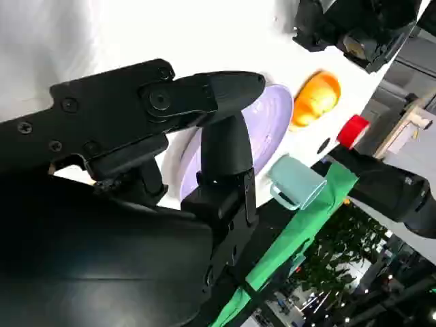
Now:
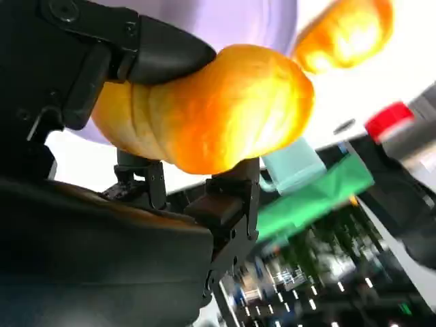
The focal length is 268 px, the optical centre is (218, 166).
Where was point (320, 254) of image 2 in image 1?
[336, 264]
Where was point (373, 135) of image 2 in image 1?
[345, 144]
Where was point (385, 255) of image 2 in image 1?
[394, 244]
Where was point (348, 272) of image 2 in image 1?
[369, 274]
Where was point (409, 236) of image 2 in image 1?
[406, 215]
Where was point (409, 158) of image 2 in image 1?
[380, 151]
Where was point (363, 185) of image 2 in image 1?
[351, 185]
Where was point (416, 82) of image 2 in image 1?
[360, 100]
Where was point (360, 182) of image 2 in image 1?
[348, 183]
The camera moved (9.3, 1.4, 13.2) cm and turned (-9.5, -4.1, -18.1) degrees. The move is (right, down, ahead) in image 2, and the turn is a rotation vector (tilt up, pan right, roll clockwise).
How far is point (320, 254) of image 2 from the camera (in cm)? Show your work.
In image 1: (336, 264)
Lens distortion: small
Corrected for the turn = (336, 264) rotated by (9.5, 4.1, 18.1) degrees = (323, 252)
Shift in x = 323 − 320 = 3 px, too small to triangulate
Estimated depth ≈ 402.0 cm
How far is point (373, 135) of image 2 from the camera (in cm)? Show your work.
In image 1: (345, 144)
Lens distortion: small
Corrected for the turn = (345, 144) rotated by (9.5, 4.1, 18.1) degrees = (379, 144)
Shift in y = 144 − 135 = 9 px, too small to triangulate
Estimated depth ≈ 63.0 cm
